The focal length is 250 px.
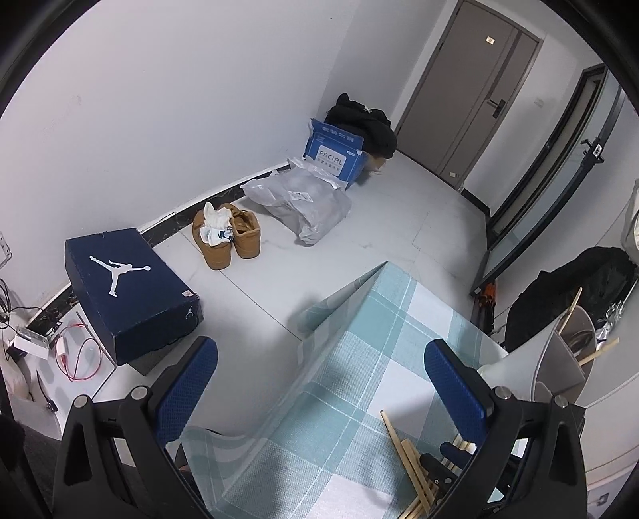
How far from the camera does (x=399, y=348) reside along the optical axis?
0.271 meters

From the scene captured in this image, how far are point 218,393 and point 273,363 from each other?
0.174 metres

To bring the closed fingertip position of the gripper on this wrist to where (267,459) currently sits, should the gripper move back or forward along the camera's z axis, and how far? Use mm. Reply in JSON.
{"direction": "forward", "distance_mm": 31}

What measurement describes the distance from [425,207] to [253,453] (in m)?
1.690

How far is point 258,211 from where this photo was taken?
3.232ft

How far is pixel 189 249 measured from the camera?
765 mm

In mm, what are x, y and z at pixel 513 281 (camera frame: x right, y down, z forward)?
(970, 46, 943)

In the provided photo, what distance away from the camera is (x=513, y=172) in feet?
5.356

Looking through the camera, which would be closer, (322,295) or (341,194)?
(322,295)

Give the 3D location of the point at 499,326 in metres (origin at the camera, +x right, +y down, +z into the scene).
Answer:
(0.778, 0.231, 0.829)

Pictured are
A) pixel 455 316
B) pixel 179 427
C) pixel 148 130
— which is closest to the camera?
pixel 179 427

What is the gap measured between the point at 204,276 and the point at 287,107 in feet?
2.434

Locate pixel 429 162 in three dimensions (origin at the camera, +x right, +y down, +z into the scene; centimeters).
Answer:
(112.7, -110.8, 213.0)

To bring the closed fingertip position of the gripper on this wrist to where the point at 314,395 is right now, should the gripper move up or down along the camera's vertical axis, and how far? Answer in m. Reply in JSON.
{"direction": "down", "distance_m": 0.081}

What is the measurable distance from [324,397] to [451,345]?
0.652 feet

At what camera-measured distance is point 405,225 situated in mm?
1286

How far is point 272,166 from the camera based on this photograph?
106.3cm

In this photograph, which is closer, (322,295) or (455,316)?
(455,316)

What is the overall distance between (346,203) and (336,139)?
1.131ft

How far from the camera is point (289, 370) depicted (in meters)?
0.632

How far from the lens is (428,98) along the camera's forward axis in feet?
5.705

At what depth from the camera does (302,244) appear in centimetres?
94.1

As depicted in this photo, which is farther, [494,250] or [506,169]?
[506,169]

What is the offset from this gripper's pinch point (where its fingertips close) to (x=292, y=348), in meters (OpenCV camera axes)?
(-0.073, 0.181, 0.545)

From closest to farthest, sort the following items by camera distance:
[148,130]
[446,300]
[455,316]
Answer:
[455,316]
[148,130]
[446,300]

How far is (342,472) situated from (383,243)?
1.037 meters

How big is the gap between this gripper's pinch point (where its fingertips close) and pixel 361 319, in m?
0.159
